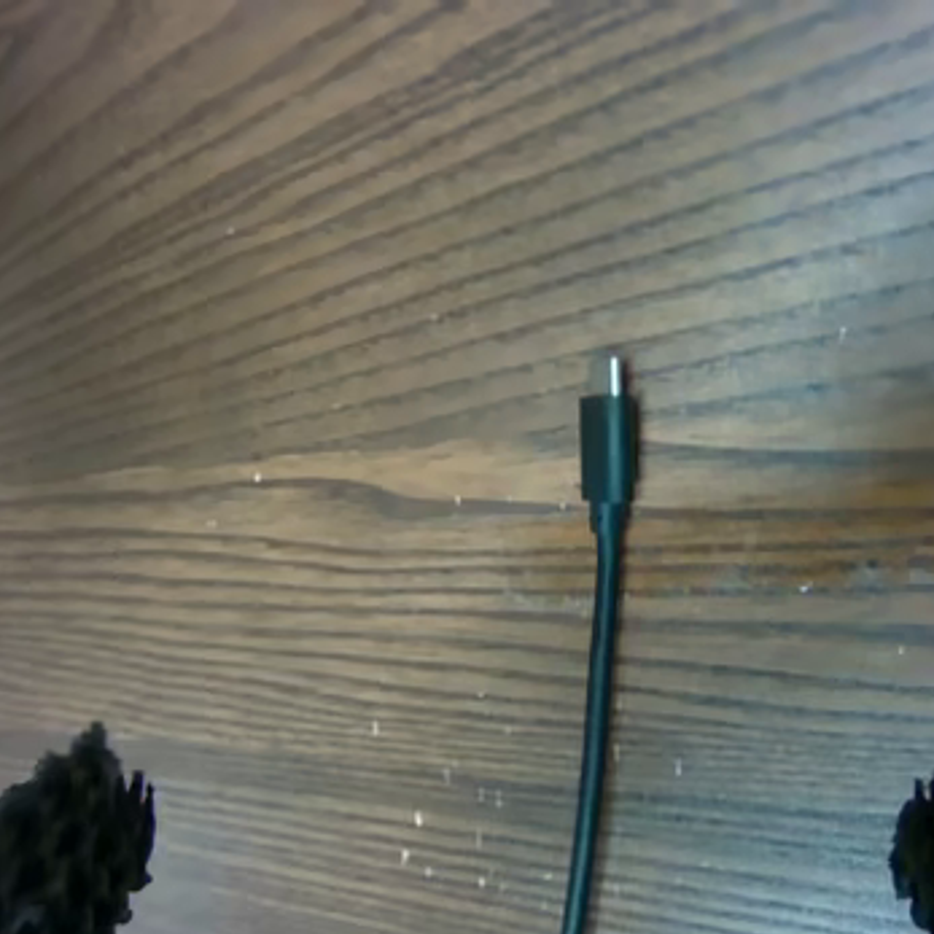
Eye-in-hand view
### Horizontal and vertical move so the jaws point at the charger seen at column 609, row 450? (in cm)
1.1cm right; 0.8cm up.

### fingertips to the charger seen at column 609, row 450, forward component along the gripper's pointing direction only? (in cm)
Roughly 7.9cm.

